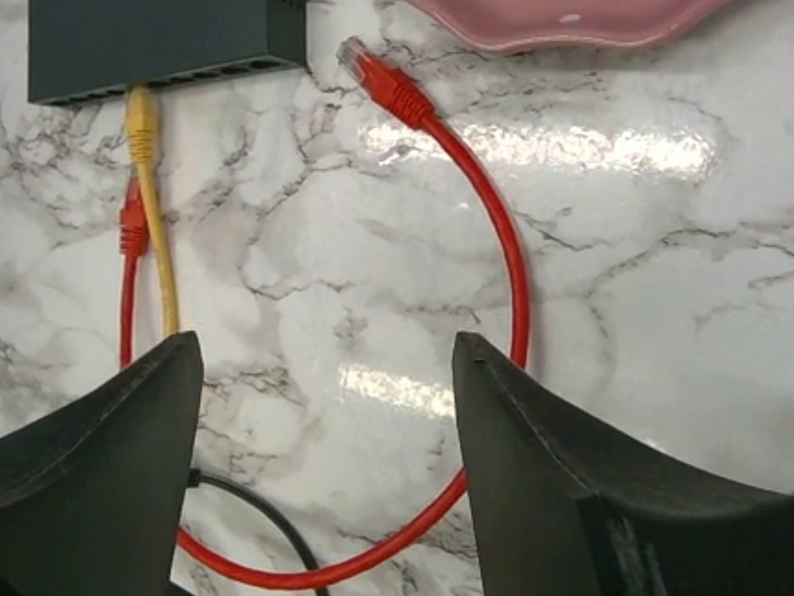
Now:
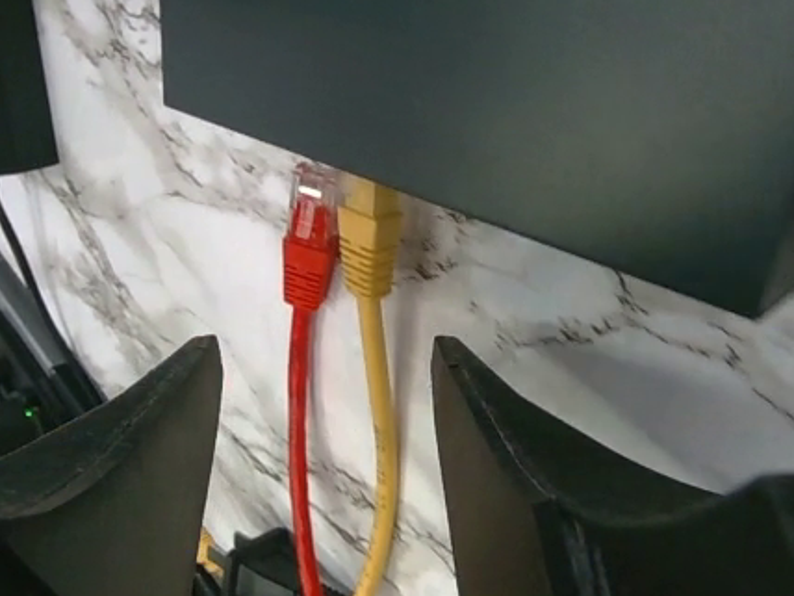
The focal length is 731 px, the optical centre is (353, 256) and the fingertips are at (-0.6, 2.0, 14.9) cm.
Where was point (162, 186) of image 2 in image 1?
[47, 245]
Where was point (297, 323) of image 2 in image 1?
[128, 267]
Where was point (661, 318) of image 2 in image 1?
[322, 159]
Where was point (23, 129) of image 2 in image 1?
out of view
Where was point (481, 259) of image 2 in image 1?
[242, 177]
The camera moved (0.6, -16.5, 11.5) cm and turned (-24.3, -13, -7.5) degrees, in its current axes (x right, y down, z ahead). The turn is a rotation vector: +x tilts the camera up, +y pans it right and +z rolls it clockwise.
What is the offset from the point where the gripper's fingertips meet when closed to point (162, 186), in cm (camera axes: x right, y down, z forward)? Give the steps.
In image 1: (47, 245)
Lens distortion: small
With the camera's turn undone = (47, 245) rotated by (24.3, 13, 7.5) degrees = (232, -108)
Parallax in y = -108 - 186 = -294 px
Pixels from centre = -108 - 256 = -364 px
Depth = (focal length · move down - pixels from centre · move ahead) / parallax = (731 · (-16.5) - (-364) · 11.5) / (-294) = (-12061.5 - (-4186)) / (-294) = -7875.5 / (-294) = 26.8 cm
Right of the camera = (x - centre x) · depth / focal length = (162 - 353) · 26.8 / 731 = -7.0 cm
Down from the camera = (y - centre y) · depth / focal length = (186 - 256) · 26.8 / 731 = -2.6 cm
From the fingertips = (right, down, depth) - fingertips = (-7.0, -2.6, 26.8) - (-0.6, 2.0, 14.9) = (-6.4, -4.6, 11.9) cm
Is that point where the fingertips would close? no
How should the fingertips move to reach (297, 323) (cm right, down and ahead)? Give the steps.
In image 1: (128, 267)
Lens distortion: small
With the camera's turn undone = (128, 267) rotated by (24.3, 13, 7.5) degrees = (312, -76)
Parallax in y = -76 - 323 = -399 px
Pixels from centre = -76 - 256 = -332 px
Depth = (focal length · move down - pixels from centre · move ahead) / parallax = (731 · (-16.5) - (-332) · 11.5) / (-399) = (-12061.5 - (-3818)) / (-399) = -8243.5 / (-399) = 20.7 cm
Right of the camera = (x - centre x) · depth / focal length = (297 - 353) · 20.7 / 731 = -1.6 cm
Down from the camera = (y - centre y) · depth / focal length = (323 - 256) · 20.7 / 731 = 1.9 cm
From the fingertips = (right, down, depth) - fingertips = (-1.6, 1.9, 20.7) - (-0.6, 2.0, 14.9) = (-1.0, -0.1, 5.8) cm
Is that point where the fingertips would close? no
